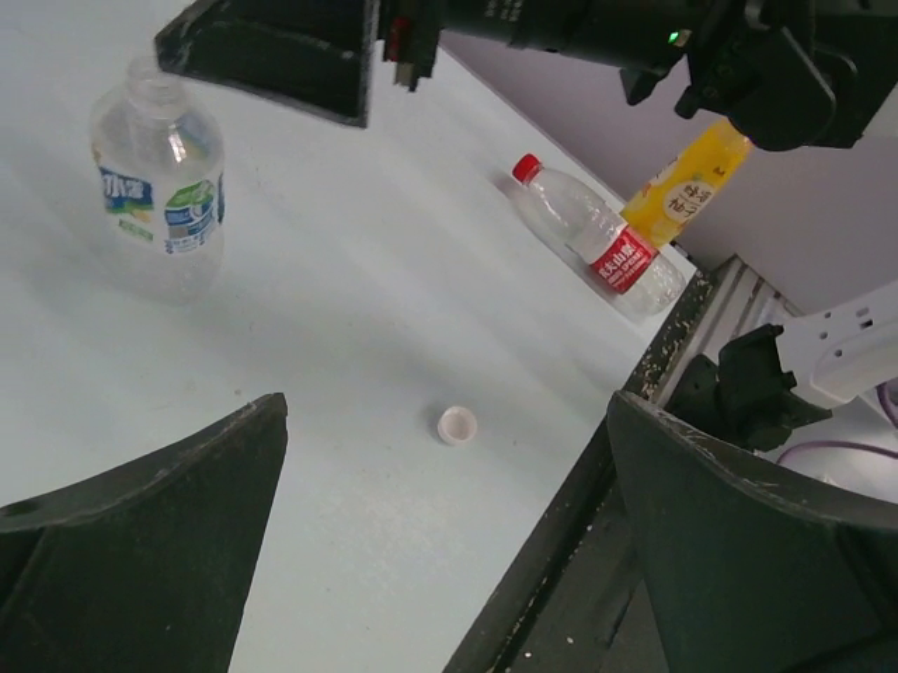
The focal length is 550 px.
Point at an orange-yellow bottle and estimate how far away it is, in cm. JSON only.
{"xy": [684, 188], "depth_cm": 57.2}
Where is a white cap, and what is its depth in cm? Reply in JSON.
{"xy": [456, 426], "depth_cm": 47.3}
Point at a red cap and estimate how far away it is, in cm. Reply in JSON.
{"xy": [528, 167], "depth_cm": 62.2}
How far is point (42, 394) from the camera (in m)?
0.374
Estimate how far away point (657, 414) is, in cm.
12.4
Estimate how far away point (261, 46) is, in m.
0.197
